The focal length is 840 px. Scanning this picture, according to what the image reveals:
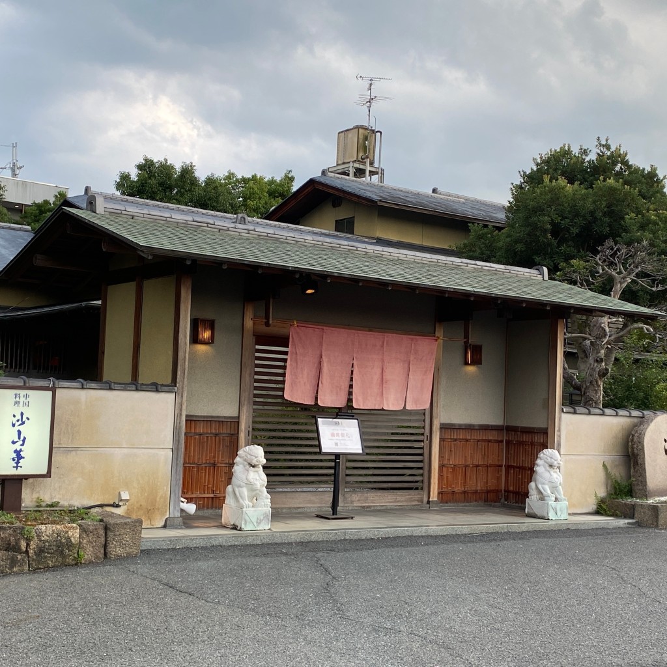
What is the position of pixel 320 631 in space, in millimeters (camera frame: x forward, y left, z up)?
(5488, 87, -1944)

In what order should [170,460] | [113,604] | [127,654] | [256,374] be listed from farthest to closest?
[256,374] > [170,460] > [113,604] > [127,654]

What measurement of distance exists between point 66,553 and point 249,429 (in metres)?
3.87

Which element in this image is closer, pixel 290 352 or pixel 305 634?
pixel 305 634

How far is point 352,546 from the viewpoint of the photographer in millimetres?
8977

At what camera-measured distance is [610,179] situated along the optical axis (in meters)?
18.5

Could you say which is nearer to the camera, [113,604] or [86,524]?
[113,604]

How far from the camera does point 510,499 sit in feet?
42.0

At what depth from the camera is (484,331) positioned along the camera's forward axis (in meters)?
12.7

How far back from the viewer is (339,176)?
25547 mm

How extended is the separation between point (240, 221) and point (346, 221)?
11302 millimetres

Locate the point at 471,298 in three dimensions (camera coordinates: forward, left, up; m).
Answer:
(10.76, -1.77, 0.45)

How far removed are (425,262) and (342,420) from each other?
321 centimetres

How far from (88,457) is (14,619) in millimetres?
3162

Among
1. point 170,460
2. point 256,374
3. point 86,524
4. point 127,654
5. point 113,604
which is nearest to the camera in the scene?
point 127,654

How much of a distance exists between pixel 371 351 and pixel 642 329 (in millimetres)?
8767

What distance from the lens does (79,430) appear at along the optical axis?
8.44 m

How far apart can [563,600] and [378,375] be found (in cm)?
498

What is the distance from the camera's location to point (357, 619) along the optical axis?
5.82 meters

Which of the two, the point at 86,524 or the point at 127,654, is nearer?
the point at 127,654

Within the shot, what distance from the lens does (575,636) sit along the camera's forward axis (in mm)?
5734

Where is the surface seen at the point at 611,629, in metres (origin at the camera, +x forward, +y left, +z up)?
(5.98, -1.98, -2.10)

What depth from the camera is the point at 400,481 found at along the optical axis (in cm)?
1195
